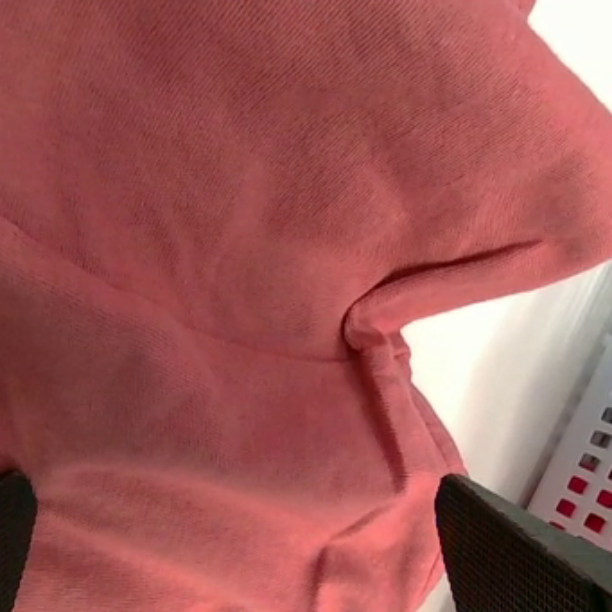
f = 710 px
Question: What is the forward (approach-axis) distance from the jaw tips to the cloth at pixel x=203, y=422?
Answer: roughly 8 millimeters

